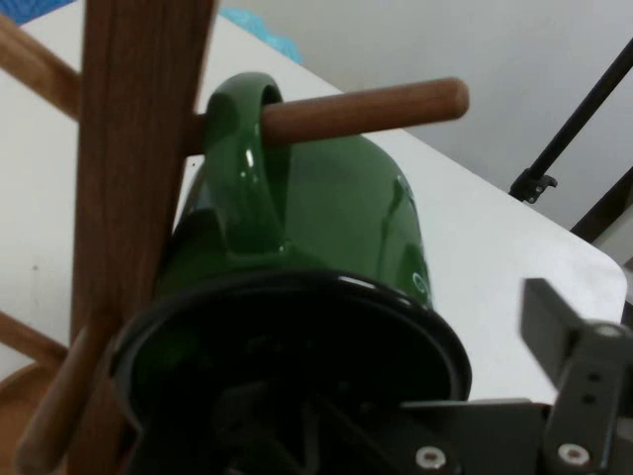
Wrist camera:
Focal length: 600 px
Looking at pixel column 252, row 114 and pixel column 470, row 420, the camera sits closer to pixel column 470, row 420.
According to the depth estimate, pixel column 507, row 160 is 1085 mm from the camera.
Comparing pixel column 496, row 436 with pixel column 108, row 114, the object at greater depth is pixel column 108, row 114.
